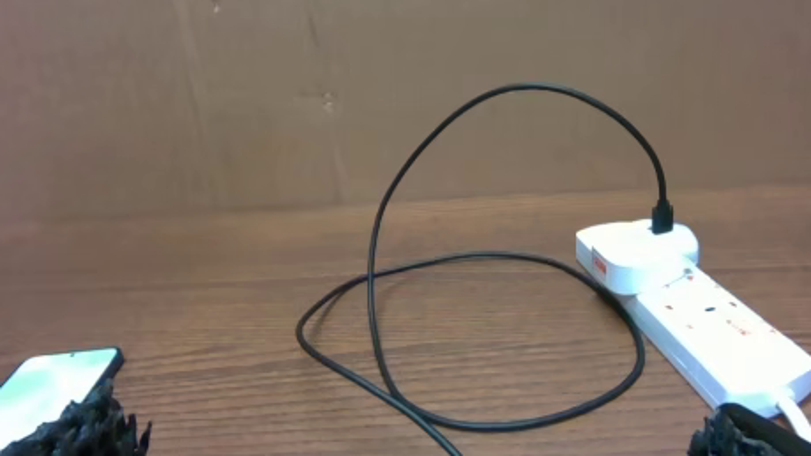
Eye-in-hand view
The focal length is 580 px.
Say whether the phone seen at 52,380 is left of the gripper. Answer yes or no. Yes
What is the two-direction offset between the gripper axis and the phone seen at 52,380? Left 10.5 in and down 7.8 in
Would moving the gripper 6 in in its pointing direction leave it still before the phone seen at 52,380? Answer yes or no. Yes
